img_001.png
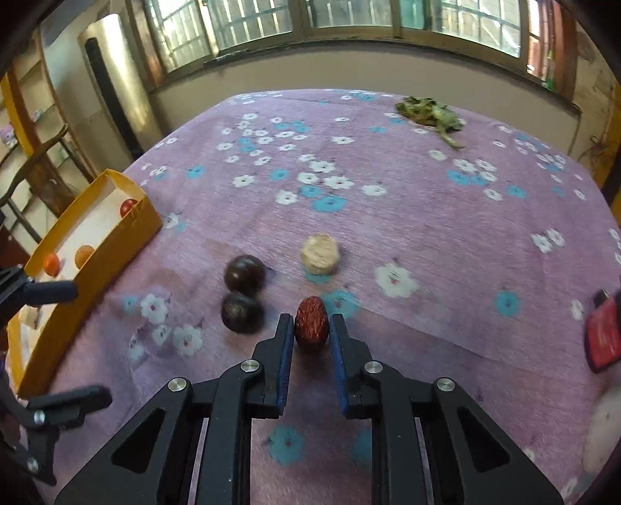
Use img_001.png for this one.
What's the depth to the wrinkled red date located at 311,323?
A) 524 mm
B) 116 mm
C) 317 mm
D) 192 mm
B) 116 mm
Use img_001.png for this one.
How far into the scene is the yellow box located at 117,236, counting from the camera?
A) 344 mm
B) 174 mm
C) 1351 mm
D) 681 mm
B) 174 mm
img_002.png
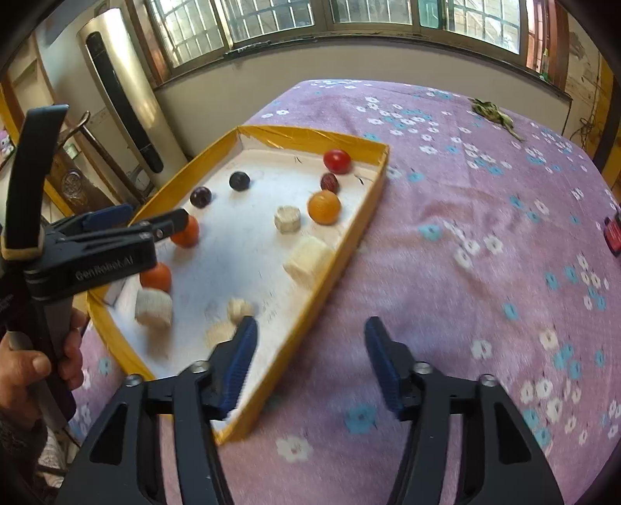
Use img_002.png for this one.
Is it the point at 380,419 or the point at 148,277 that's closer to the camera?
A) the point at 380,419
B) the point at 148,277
A) the point at 380,419
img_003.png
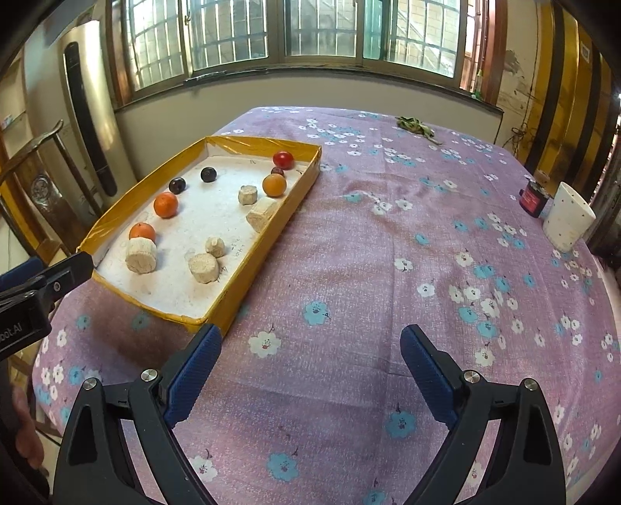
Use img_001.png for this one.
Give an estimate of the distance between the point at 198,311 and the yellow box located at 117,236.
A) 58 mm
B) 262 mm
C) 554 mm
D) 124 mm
D) 124 mm
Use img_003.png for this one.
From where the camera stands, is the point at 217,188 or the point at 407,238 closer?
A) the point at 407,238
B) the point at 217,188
A) the point at 407,238
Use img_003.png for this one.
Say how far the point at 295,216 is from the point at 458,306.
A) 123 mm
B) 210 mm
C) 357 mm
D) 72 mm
B) 210 mm
